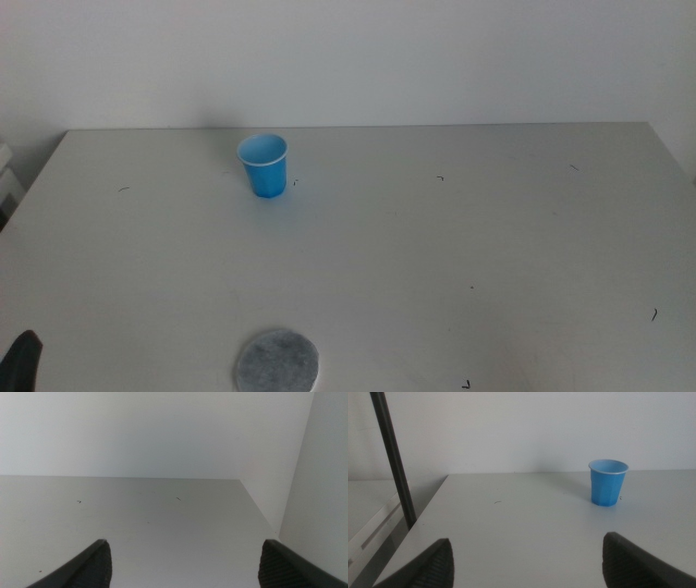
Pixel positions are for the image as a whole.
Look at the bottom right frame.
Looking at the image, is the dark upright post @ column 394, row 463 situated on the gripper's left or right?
Left.
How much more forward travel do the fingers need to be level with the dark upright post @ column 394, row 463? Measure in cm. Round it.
~31 centimeters.
